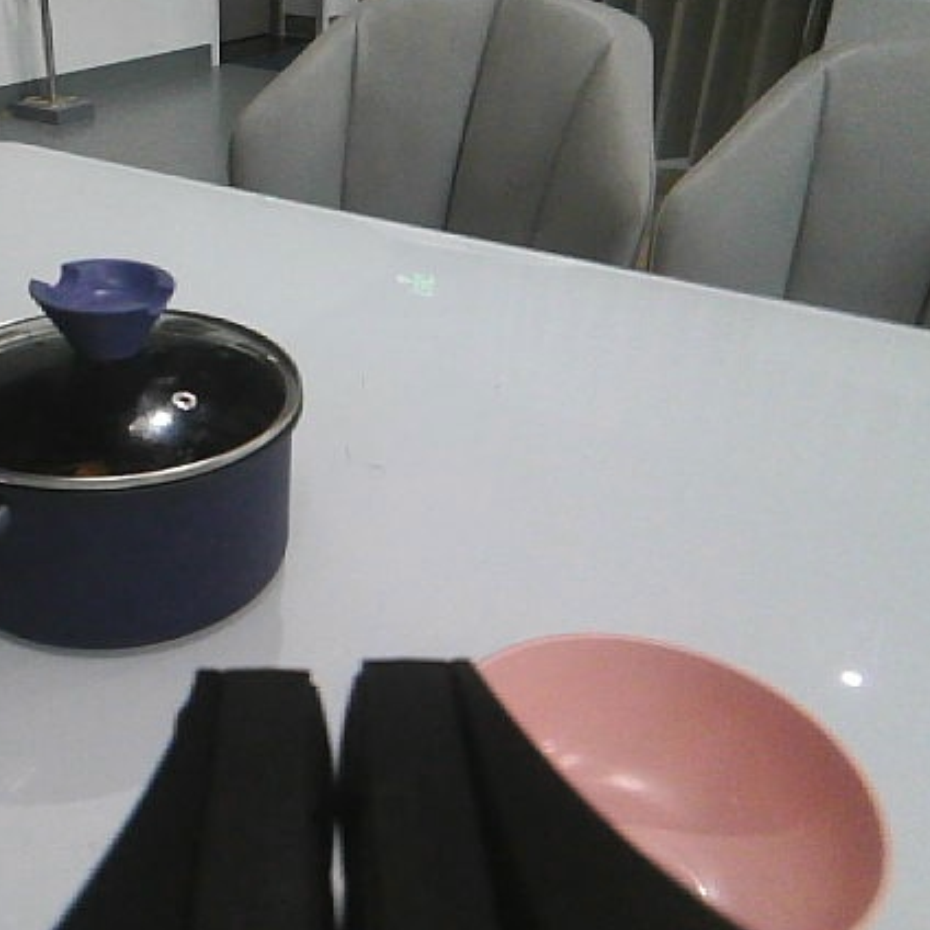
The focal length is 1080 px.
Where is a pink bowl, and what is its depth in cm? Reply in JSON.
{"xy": [707, 770], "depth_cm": 37.3}
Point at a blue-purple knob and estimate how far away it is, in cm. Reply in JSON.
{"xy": [104, 305], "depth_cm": 44.0}
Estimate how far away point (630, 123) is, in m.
1.075
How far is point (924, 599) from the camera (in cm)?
51.0
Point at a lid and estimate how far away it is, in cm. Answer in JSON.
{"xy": [172, 400], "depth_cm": 46.5}
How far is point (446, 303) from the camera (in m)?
0.815
